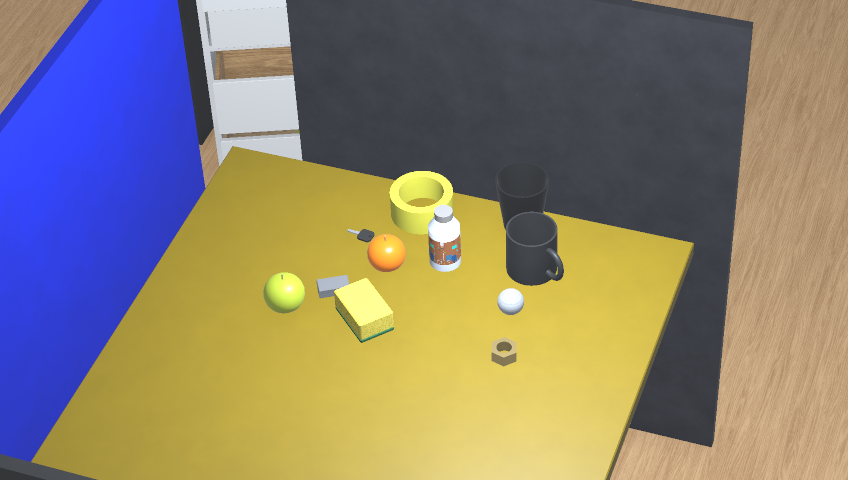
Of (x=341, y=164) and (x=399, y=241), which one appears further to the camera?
(x=341, y=164)

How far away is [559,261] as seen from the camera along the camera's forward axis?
3.22 m

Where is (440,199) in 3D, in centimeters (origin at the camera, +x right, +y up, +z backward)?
(2.7, 6.7, -336.8)

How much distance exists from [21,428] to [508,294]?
2.599ft

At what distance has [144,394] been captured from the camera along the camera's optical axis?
313.7 centimetres

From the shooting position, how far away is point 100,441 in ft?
10.07

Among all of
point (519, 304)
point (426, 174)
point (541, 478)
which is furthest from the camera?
point (426, 174)

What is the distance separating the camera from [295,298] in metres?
3.22

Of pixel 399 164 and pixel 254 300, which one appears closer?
pixel 254 300

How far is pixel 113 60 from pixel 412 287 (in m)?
0.60

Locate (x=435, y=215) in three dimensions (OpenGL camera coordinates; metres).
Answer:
(0.018, 0.039, -3.250)

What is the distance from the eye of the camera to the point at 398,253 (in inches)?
129.23

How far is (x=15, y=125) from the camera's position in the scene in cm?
293.5

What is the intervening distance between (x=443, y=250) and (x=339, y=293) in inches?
7.38

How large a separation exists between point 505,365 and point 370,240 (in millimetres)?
363

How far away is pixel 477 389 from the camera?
10.235ft

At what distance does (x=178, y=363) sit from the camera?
3.18m
